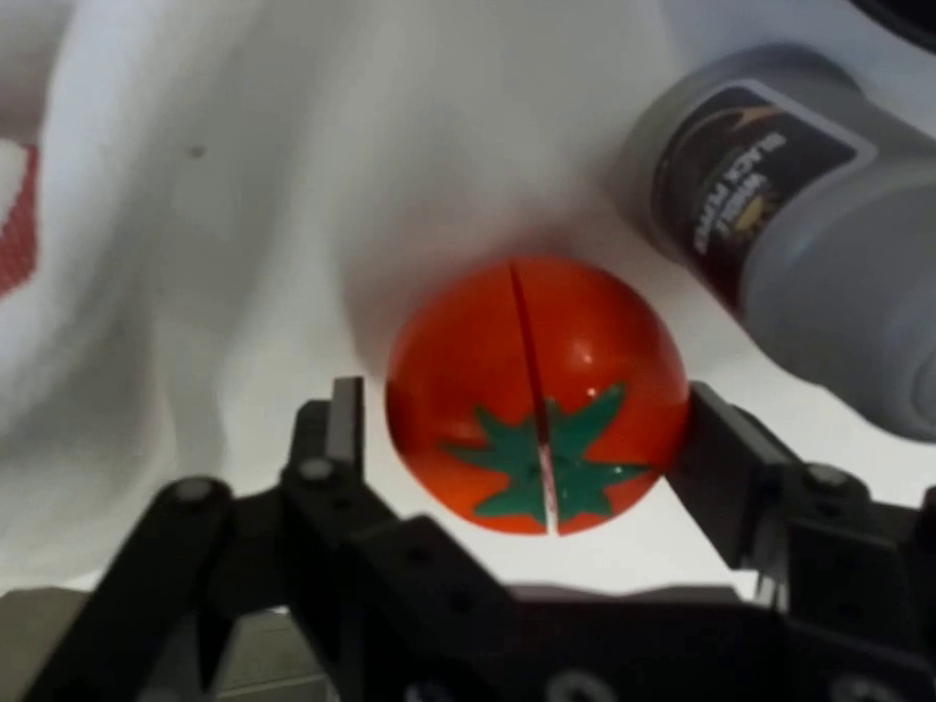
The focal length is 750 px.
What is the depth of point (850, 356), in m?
0.10
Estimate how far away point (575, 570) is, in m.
0.23
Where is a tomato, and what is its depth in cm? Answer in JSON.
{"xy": [534, 379], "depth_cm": 13.8}
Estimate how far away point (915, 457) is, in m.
0.21
